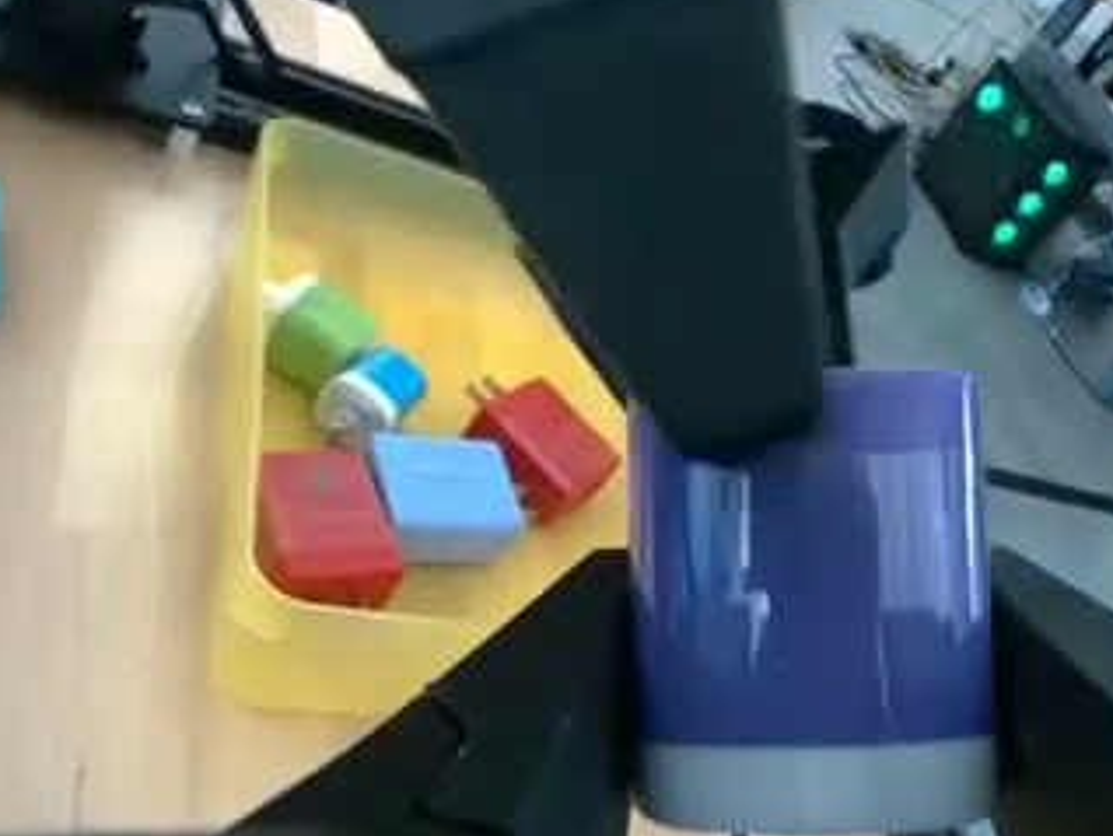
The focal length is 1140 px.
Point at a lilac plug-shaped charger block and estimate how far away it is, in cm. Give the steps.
Location: (806, 550)
Endpoints: (805, 440), (822, 835)
Apparent size = sqrt((822 - 805)^2 + (835 - 440)^2) = 395 px
Physical size ≈ 2.9 cm
Depth = focal length * physical size / apparent size = 1140 * 2.9 / 395 = 8.4 cm
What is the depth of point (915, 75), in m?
4.252
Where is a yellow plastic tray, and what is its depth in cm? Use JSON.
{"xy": [365, 218], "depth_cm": 54.0}
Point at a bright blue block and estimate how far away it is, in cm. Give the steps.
Location: (442, 477)
Endpoints: (386, 498), (516, 498)
Apparent size = 516 - 386 = 130 px
Physical size ≈ 5.2 cm
Depth = focal length * physical size / apparent size = 1140 * 5.2 / 130 = 45.6 cm
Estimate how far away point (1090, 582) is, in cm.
256.5
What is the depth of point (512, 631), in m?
0.086
